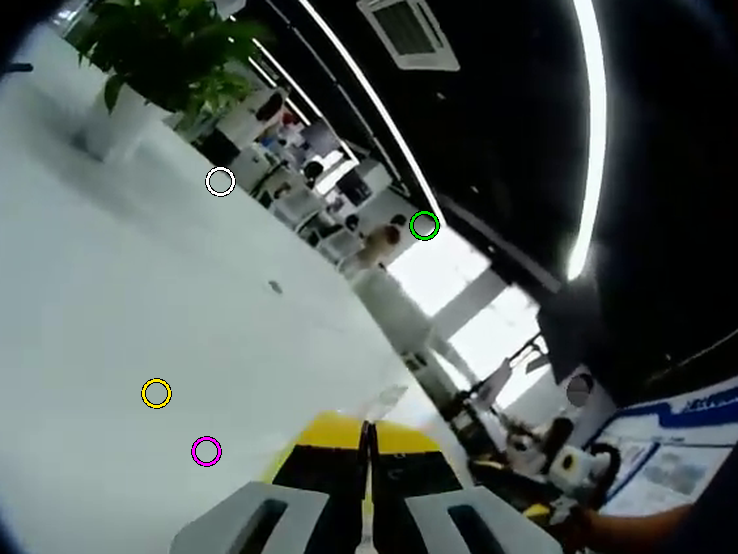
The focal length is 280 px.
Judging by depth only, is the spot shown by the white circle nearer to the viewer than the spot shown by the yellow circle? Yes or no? No
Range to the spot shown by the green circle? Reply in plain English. The spot shown by the green circle appears at a camera distance of 602 cm.
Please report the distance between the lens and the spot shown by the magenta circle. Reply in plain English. The distance between the lens and the spot shown by the magenta circle is 17 cm.
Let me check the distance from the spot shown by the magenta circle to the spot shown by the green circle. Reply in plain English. The segment joining the spot shown by the magenta circle and the spot shown by the green circle has a length of 614 cm.
